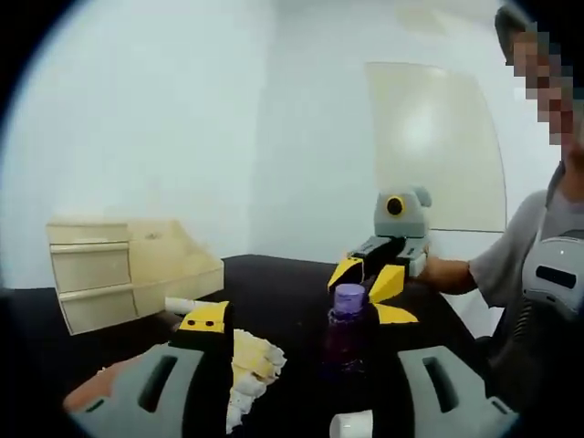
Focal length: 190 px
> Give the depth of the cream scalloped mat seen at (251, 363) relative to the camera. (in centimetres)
Close to 14.5 cm.
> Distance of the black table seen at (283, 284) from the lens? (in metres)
Depth: 0.461 m.
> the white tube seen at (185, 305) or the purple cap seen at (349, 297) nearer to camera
Closer: the purple cap
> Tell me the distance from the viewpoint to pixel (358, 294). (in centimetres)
I'd estimate 13.8 cm.
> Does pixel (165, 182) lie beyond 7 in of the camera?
Yes
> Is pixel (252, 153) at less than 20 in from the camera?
No
